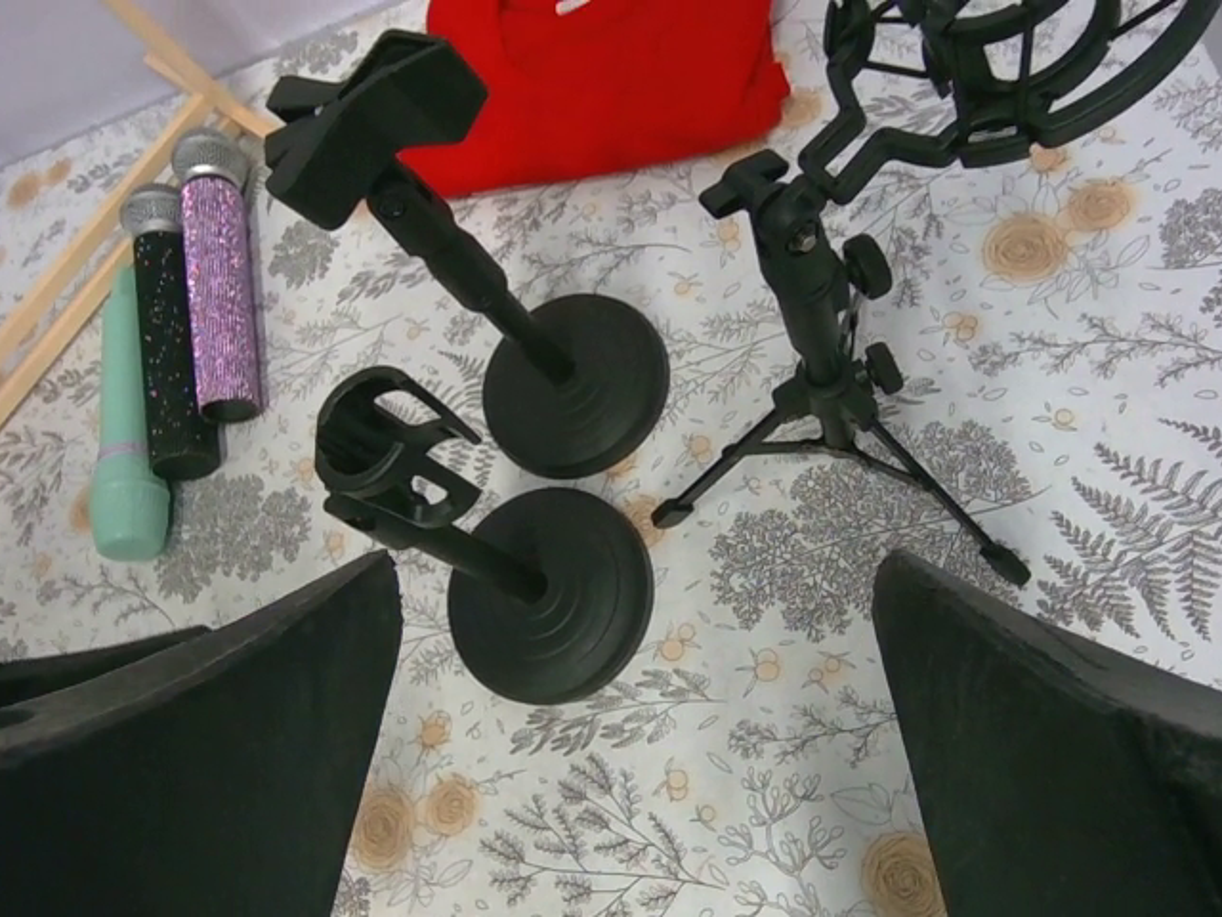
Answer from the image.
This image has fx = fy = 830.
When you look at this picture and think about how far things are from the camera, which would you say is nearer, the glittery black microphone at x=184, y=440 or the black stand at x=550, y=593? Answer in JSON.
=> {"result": "black stand"}
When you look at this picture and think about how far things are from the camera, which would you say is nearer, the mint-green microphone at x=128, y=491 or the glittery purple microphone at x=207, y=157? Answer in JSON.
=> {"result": "mint-green microphone"}
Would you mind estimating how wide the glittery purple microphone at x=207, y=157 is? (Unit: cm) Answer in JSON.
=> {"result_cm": 4.0}
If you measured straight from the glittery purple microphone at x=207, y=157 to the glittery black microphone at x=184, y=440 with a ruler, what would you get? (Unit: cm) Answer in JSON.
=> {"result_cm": 22.0}
